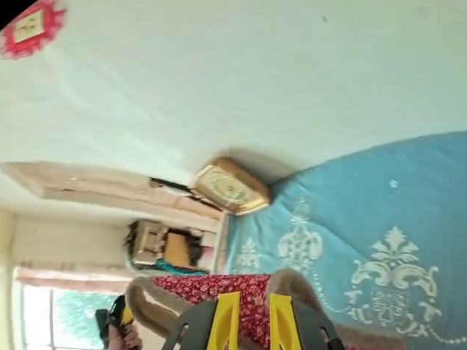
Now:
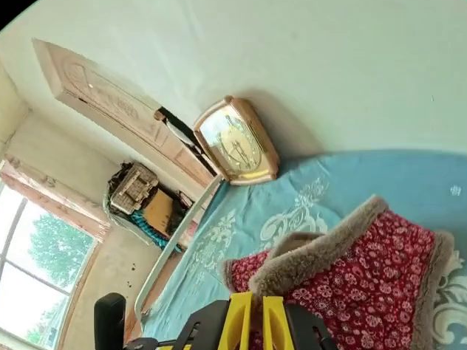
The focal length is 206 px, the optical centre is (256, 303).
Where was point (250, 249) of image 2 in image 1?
[275, 267]
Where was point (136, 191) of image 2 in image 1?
[152, 244]
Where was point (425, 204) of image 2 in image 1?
[372, 201]
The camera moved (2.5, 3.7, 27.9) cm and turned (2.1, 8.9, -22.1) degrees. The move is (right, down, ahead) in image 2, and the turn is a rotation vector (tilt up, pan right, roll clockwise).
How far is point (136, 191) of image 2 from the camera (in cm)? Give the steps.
In image 1: (152, 244)
Lens distortion: too large to triangulate
Depth by eye ≈ 155.1 cm
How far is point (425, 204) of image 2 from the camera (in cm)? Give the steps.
In image 1: (372, 201)
Lens distortion: too large to triangulate
Depth by eye ≈ 27.1 cm
